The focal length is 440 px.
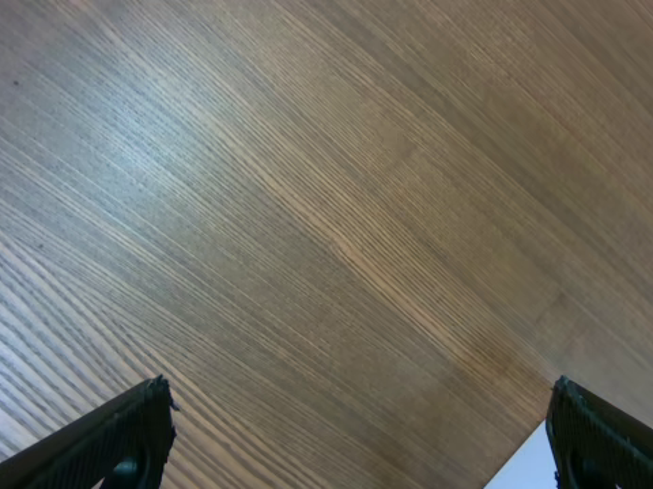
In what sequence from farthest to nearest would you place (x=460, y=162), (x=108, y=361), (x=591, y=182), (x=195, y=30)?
1. (x=591, y=182)
2. (x=460, y=162)
3. (x=195, y=30)
4. (x=108, y=361)

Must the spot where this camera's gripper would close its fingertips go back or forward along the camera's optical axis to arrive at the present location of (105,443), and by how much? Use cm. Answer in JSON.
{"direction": "back", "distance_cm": 2.0}

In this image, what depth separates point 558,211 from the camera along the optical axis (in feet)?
1.12

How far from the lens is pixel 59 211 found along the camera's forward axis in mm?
276

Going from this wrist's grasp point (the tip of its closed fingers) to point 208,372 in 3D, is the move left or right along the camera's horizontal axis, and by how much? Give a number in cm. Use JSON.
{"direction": "left", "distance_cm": 8.0}

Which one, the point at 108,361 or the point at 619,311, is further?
the point at 619,311

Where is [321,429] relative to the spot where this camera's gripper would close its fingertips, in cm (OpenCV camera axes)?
(-1.0, 9.0, 19.9)

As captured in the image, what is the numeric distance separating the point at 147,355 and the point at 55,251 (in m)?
0.08

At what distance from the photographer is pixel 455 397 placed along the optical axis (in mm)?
313

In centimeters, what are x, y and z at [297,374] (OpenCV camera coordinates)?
(-1.9, 8.6, 29.4)

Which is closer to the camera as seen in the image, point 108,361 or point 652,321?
point 108,361

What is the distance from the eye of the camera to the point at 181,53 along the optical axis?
11.68 inches

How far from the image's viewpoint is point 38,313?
0.27 metres

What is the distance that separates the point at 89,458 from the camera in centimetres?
7.1

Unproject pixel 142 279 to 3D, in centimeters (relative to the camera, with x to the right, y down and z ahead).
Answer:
(-11.3, 2.1, 28.2)

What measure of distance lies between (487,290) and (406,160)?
11.5 cm

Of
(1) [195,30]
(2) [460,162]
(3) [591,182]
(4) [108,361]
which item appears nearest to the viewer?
(4) [108,361]

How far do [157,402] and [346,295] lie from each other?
0.22m

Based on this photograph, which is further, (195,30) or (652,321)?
(652,321)

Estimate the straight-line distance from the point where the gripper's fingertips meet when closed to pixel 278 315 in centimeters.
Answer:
20.4

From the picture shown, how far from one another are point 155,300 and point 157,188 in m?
0.07

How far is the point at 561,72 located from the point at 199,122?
29.2cm

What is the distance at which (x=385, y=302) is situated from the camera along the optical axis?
30.9 cm

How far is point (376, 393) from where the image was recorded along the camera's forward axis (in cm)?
30.3

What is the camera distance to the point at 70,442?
0.07 meters

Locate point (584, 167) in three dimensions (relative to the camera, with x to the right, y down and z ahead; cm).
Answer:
(21.5, -6.4, 35.0)

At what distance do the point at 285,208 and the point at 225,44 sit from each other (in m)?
0.12
